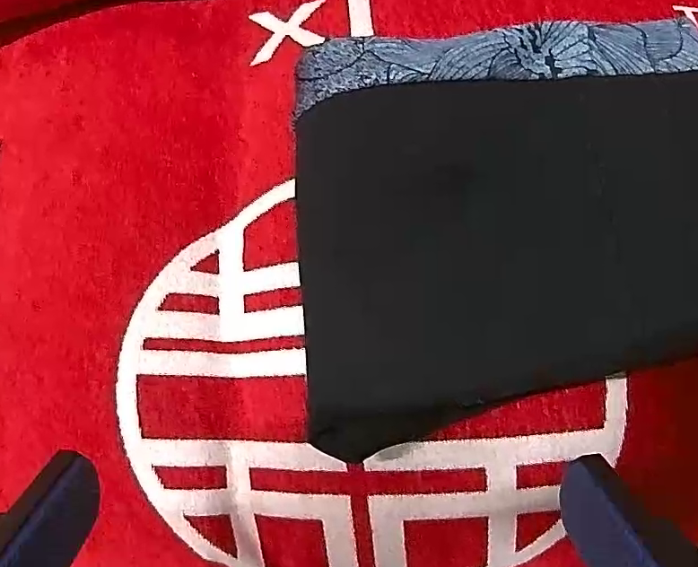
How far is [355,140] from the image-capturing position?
0.27m

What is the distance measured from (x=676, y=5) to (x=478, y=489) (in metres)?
0.41

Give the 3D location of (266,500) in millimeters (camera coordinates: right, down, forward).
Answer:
(-50, 134, 323)

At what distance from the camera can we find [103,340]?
13.36 inches

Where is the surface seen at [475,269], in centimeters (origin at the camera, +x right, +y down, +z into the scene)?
(5.9, -0.7, 25.6)

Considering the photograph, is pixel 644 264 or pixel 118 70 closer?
pixel 644 264

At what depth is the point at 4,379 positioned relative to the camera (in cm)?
33.3

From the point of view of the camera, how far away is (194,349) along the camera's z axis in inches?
13.46

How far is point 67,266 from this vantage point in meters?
0.35

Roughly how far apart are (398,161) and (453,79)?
0.179 feet

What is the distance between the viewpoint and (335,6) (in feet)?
1.29

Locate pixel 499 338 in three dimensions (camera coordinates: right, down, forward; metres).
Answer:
(0.070, 0.025, 0.250)

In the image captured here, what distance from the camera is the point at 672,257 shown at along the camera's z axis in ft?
0.80

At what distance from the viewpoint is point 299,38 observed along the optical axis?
0.39m

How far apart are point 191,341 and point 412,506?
0.561 ft

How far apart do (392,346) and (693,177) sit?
18.5cm

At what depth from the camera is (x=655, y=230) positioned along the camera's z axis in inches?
9.78

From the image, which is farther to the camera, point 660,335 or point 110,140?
point 110,140

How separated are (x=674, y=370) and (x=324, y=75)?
26.6 cm

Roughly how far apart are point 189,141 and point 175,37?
105 mm
